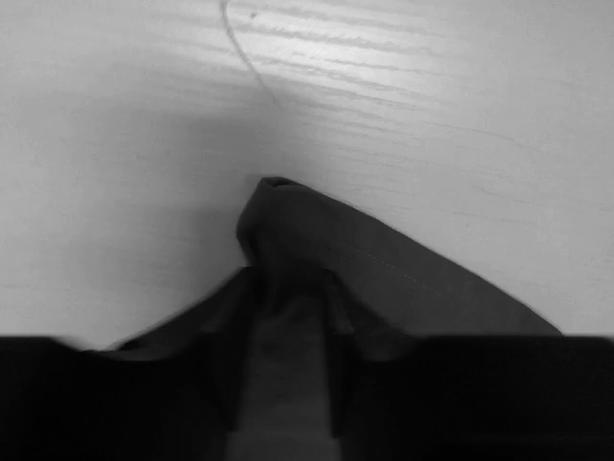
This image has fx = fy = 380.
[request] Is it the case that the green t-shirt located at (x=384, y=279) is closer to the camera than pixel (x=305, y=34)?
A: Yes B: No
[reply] B: No
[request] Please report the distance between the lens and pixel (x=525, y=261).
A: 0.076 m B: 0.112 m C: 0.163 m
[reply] C: 0.163 m
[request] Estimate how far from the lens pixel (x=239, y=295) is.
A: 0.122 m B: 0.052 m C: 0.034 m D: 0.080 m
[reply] A: 0.122 m
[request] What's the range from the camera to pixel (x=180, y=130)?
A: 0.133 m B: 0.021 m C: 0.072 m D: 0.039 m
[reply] A: 0.133 m
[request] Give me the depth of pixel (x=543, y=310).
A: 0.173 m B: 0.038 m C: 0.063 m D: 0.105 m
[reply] A: 0.173 m
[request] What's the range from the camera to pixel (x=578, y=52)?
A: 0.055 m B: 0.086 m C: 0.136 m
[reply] C: 0.136 m
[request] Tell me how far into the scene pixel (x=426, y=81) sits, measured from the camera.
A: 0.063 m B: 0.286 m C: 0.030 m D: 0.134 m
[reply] D: 0.134 m
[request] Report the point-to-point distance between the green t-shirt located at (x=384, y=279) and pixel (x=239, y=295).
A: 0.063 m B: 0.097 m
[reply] A: 0.063 m
